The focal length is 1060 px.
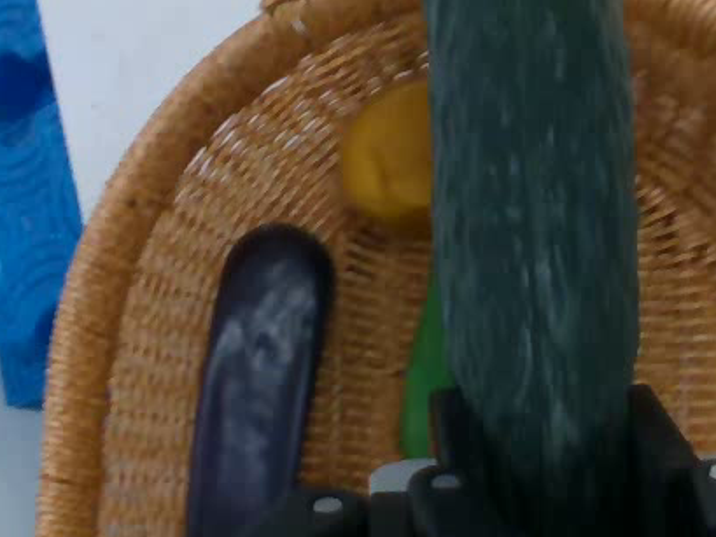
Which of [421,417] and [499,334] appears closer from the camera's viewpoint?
[499,334]

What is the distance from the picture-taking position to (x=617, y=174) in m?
0.172

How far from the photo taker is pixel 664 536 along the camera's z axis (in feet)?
0.512

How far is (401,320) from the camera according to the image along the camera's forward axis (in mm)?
361

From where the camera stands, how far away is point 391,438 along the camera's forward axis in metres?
0.359

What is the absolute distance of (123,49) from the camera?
0.455 m

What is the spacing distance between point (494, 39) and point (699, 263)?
17.8 centimetres

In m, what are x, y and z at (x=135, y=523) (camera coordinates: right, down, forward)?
(-0.072, 0.083, 0.343)

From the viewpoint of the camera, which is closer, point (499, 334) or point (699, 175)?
point (499, 334)

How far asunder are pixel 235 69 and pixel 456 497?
0.222m

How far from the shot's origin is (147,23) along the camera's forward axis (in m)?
0.453

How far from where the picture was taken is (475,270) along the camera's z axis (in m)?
0.172

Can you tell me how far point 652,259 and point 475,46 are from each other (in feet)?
0.584

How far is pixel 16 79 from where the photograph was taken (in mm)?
551

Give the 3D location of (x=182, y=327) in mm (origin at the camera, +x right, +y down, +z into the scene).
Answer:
(-59, 20, 357)

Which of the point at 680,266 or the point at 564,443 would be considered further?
the point at 680,266

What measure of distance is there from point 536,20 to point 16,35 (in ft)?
1.410

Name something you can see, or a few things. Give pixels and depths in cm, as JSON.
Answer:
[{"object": "yellow pepper", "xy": [384, 153], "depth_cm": 31.0}, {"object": "dark purple eggplant", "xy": [256, 392], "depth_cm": 33.4}, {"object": "cucumber", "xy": [536, 224], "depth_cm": 16.7}, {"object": "basket", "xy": [144, 432], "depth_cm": 34.9}]
